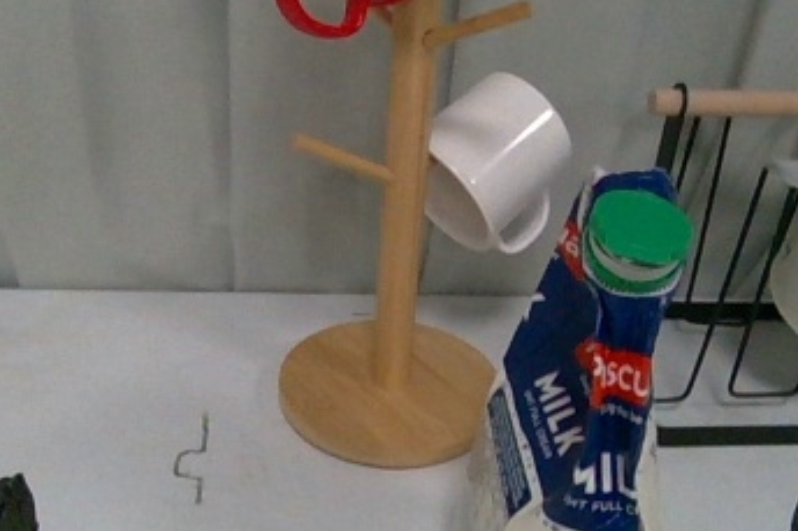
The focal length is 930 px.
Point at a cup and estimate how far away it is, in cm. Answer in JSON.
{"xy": [502, 144], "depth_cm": 45.5}
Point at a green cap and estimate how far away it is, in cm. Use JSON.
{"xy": [634, 244], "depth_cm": 26.4}
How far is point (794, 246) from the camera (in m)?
0.463
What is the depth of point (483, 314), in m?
0.605
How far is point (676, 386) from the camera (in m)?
0.535
